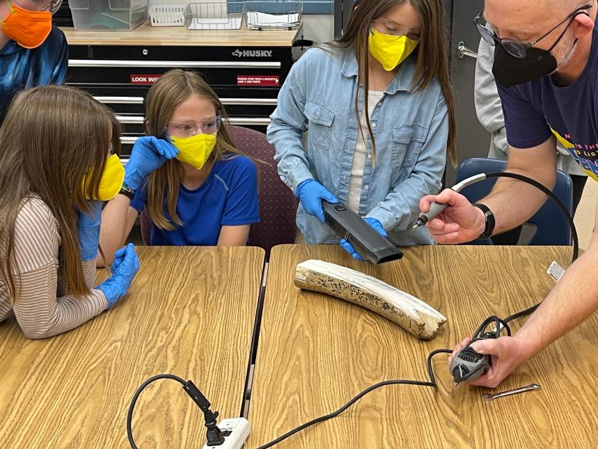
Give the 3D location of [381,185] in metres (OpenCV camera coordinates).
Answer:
(0.22, -0.11, 1.87)

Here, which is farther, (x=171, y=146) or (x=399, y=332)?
(x=171, y=146)

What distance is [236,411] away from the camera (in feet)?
3.83

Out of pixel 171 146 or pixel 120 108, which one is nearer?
pixel 171 146

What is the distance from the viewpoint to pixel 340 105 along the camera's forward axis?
182cm

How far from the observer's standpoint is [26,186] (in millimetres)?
1332

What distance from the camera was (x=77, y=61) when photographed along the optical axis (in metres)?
3.36

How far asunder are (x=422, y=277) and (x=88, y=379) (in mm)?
784

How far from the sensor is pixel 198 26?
140 inches

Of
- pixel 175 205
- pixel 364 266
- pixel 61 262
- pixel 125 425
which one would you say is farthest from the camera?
pixel 175 205

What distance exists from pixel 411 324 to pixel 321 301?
231 mm

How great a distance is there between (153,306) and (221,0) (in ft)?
9.28

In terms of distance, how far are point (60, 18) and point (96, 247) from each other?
2.51 meters

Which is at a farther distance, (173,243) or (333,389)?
(173,243)

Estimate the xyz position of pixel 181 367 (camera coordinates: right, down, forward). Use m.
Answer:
(-0.22, 0.27, 1.29)

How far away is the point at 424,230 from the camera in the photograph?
1.91 m

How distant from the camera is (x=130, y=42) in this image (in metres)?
3.30

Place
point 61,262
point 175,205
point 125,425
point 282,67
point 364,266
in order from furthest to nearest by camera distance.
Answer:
point 282,67
point 175,205
point 364,266
point 61,262
point 125,425

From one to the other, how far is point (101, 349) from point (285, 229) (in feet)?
3.23

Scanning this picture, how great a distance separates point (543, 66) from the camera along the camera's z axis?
1.28 m

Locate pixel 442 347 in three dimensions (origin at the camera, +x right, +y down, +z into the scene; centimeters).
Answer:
(28, 24, 135)

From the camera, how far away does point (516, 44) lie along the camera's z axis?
4.17 ft

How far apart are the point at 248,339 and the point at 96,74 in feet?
7.92
